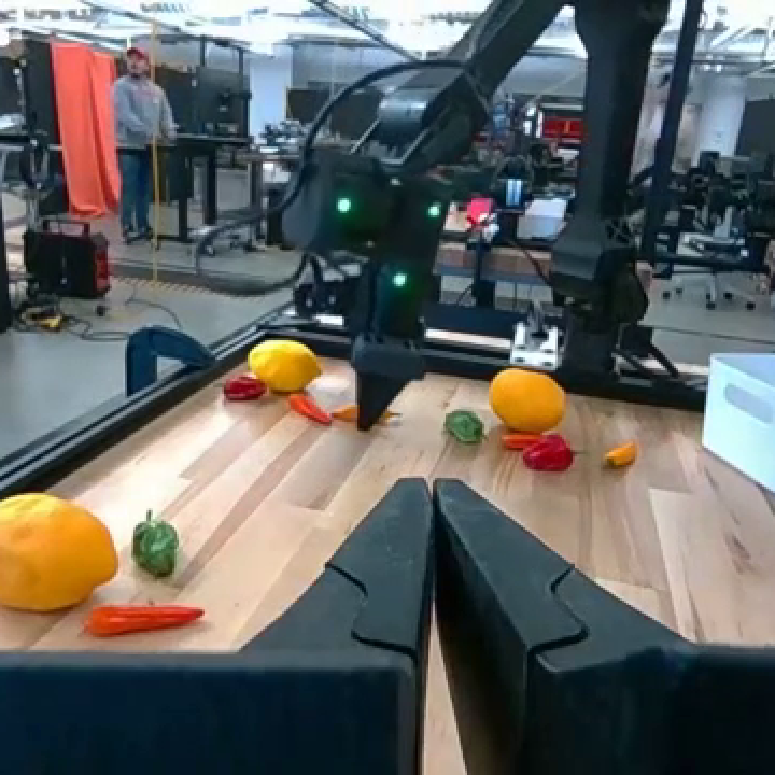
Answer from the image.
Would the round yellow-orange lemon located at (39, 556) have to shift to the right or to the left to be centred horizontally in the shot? Right
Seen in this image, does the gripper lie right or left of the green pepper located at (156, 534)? Right
